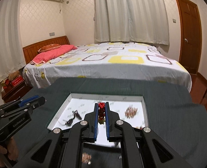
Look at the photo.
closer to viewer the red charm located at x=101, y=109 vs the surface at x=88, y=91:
the red charm located at x=101, y=109
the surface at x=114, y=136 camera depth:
2.4 in
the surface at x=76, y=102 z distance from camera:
14.9 in
